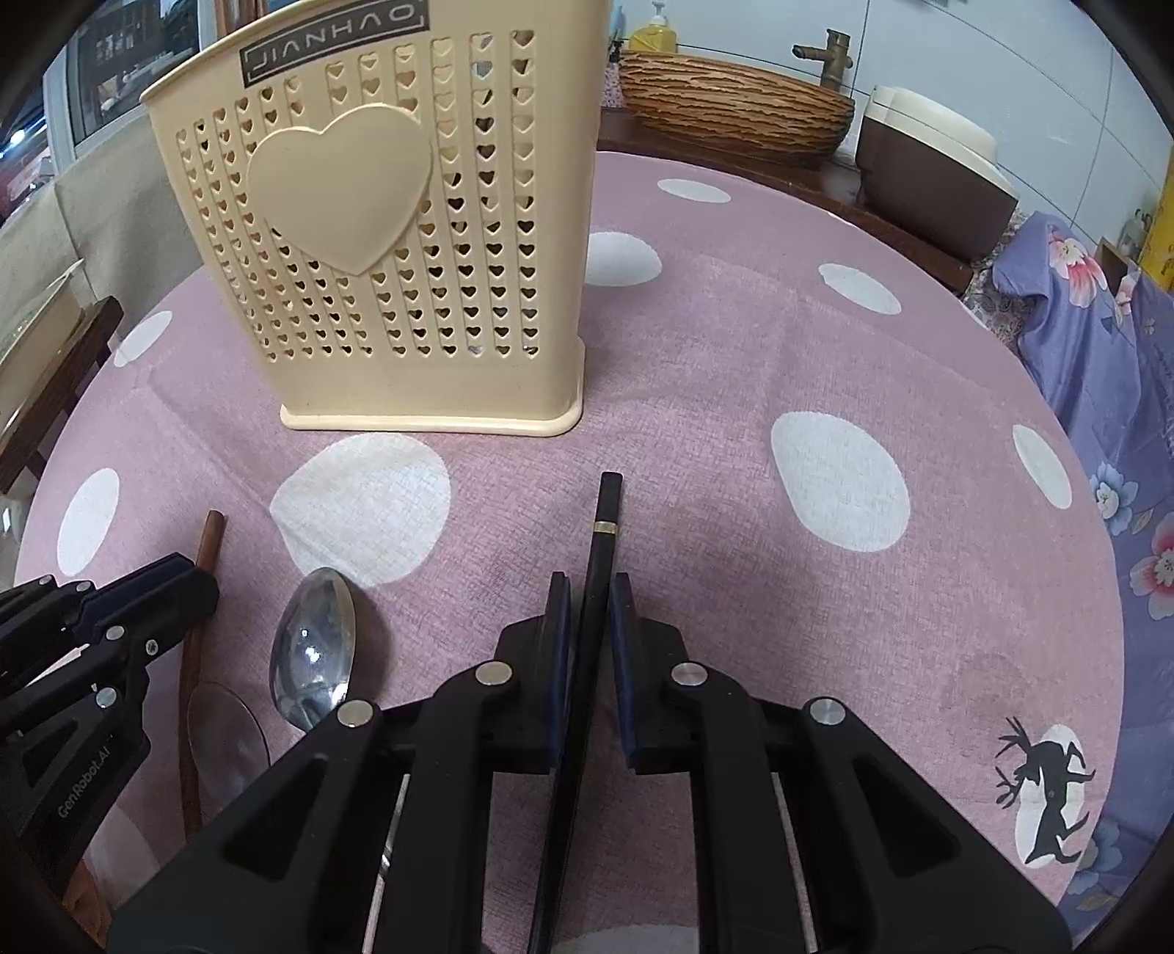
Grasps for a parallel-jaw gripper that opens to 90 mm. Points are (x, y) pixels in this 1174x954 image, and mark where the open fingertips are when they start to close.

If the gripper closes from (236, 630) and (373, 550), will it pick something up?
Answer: No

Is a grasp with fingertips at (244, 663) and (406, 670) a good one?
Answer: Yes

